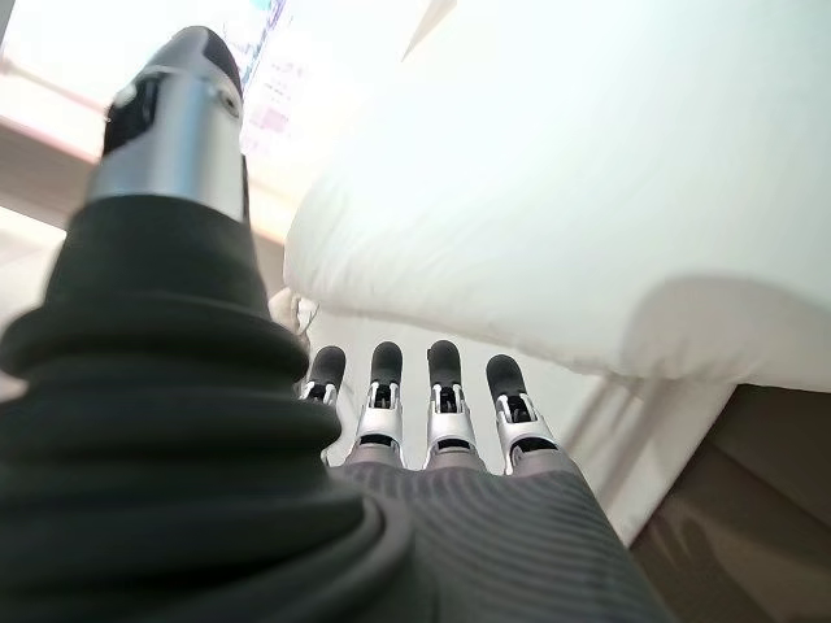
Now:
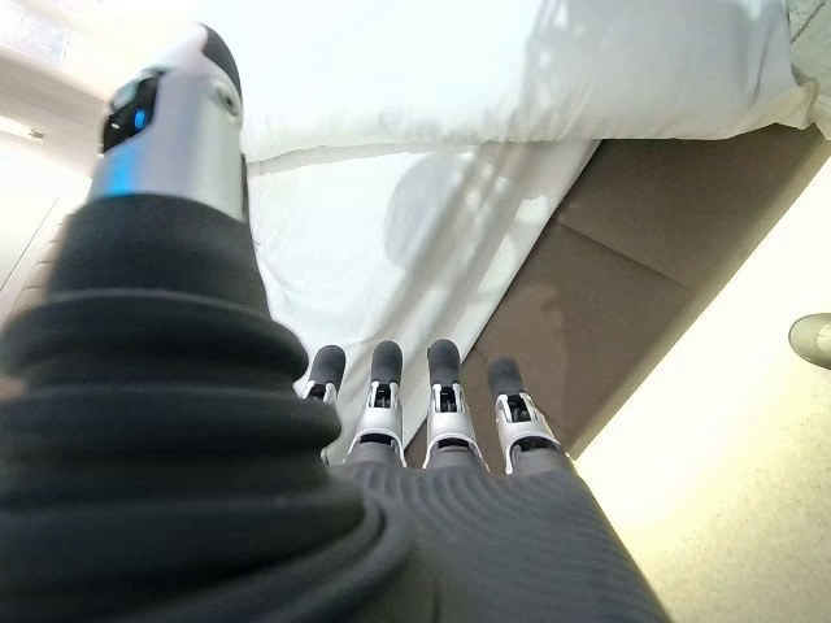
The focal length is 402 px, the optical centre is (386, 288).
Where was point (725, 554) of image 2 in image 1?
out of view
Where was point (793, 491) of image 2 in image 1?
out of view
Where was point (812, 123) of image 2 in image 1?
out of view
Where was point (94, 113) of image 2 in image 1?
hidden
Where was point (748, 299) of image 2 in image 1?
out of view
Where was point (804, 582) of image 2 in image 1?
out of view
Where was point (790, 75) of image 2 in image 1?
out of view
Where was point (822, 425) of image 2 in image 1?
out of view
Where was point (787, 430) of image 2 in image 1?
out of view
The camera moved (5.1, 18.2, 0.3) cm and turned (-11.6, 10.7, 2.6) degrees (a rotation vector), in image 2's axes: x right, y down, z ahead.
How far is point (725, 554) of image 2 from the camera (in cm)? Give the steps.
Match in image 1: out of view, so can't triangulate
Depth by eye ≈ 47.7 cm
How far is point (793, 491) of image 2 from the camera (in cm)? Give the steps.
Match in image 1: out of view, so can't triangulate
Depth by eye ≈ 45.1 cm
